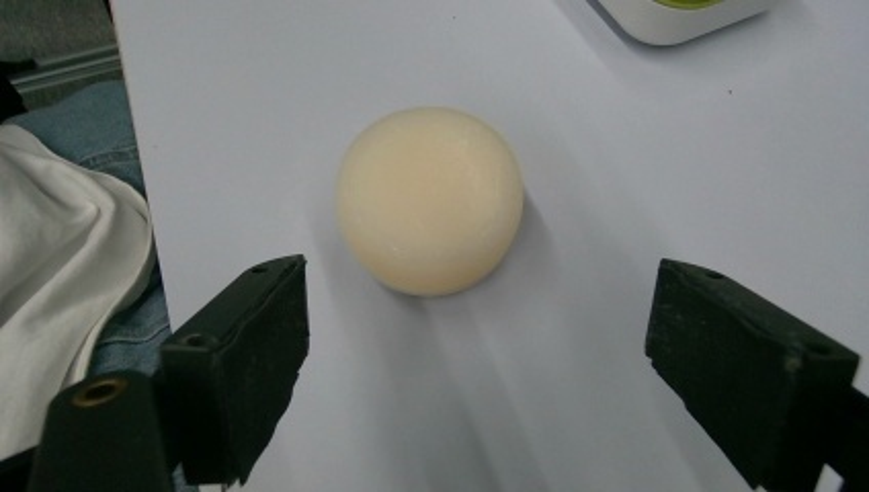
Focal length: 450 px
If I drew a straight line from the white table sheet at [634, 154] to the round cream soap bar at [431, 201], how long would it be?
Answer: 0.104m
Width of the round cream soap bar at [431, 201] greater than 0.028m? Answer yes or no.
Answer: yes
